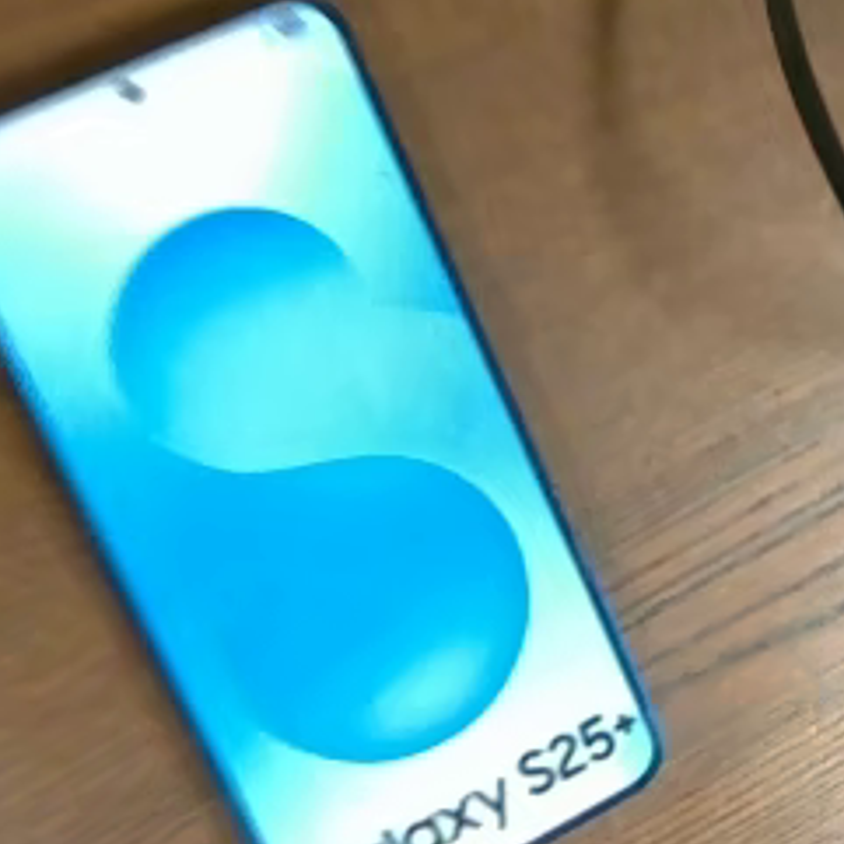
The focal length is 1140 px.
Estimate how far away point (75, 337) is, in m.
0.187
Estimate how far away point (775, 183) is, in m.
0.223
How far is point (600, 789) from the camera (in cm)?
21.4
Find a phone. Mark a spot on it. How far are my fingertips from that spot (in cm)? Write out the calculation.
Where the fingertips would meet: at (473, 730), depth ≈ 9.5 cm
Phone: at (176, 215), depth ≈ 18.9 cm
Forward = object depth − fingertip depth = 18.9 − 9.5 = 9.4 cm
Right of the fingertips ≈ -5.0 cm
Down from the fingertips ≈ -5.3 cm
Total distance = √(forward² + right² + down²) = √(9.4² + (-5.0)² + (-5.3)²) = 11.9 cm
